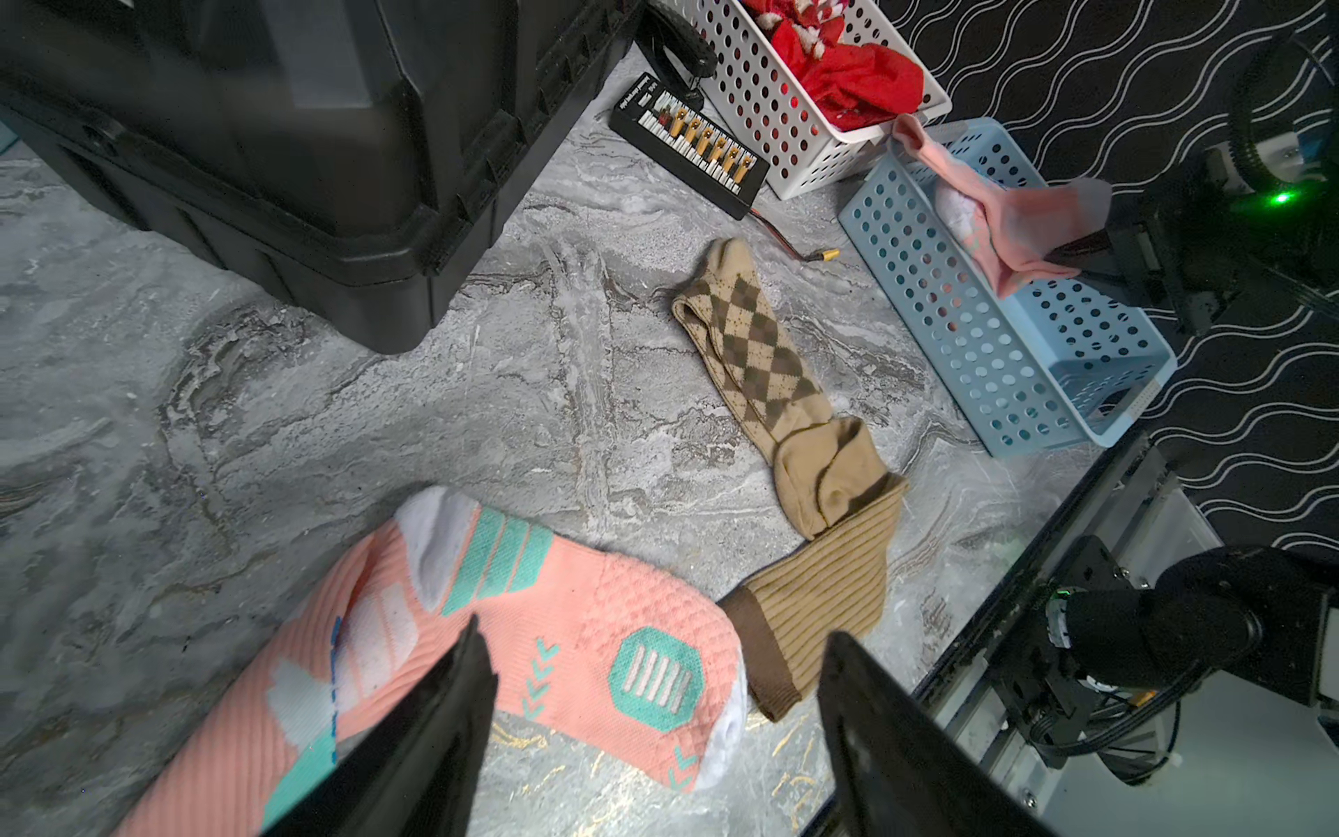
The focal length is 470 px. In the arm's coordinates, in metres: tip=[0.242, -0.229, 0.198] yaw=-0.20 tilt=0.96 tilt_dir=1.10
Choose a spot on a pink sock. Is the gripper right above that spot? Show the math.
Pink sock: at (578, 651)
Where the gripper would land: (544, 645)
Error right in the image ≈ 0.018 m
Error up in the image ≈ -0.003 m
Image right, in the arm's axes = (cos(yaw), sin(yaw)) = (cos(-0.20), sin(-0.20)) = (0.980, -0.199)
Image up, in the arm's axes = (-sin(yaw), cos(yaw)) = (0.199, 0.980)
Move = error right · image right + error up · image up = 0.018 · (0.980, -0.199) + (-0.003) · (0.199, 0.980) = (0.017, -0.007) m
New position = tip + move = (0.242, -0.229) + (0.017, -0.007) = (0.259, -0.236) m
Length of the move = √(0.017² + (-0.007)²) = 0.018 m
Lined up (within 0.02 m)? 0.018 < 0.02, so yes
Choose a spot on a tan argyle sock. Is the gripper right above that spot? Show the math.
Tan argyle sock: at (760, 364)
Where the gripper would land: (544, 645)
Error right in the image ≈ 0.148 m
Error up in the image ≈ 0.181 m
Image right, in the arm's axes = (cos(yaw), sin(yaw)) = (cos(-0.20), sin(-0.20)) = (0.980, -0.199)
Image up, in the arm's axes = (-sin(yaw), cos(yaw)) = (0.199, 0.980)
Move = error right · image right + error up · image up = 0.148 · (0.980, -0.199) + 0.181 · (0.199, 0.980) = (0.181, 0.148) m
New position = tip + move = (0.242, -0.229) + (0.181, 0.148) = (0.423, -0.081) m
Length of the move = √(0.181² + 0.148²) = 0.234 m
Lined up (within 0.02 m)? 0.234 ≥ 0.02, so no
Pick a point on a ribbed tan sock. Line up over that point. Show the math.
Ribbed tan sock: at (820, 602)
Where the gripper would land: (544, 645)
Error right in the image ≈ 0.181 m
Error up in the image ≈ 0.021 m
Image right, in the arm's axes = (cos(yaw), sin(yaw)) = (cos(-0.20), sin(-0.20)) = (0.980, -0.199)
Image up, in the arm's axes = (-sin(yaw), cos(yaw)) = (0.199, 0.980)
Move = error right · image right + error up · image up = 0.181 · (0.980, -0.199) + 0.021 · (0.199, 0.980) = (0.182, -0.015) m
New position = tip + move = (0.242, -0.229) + (0.182, -0.015) = (0.424, -0.244) m
Length of the move = √(0.182² + (-0.015)²) = 0.183 m
Lined up before the move (within 0.02 m)? 0.183 ≥ 0.02, so no
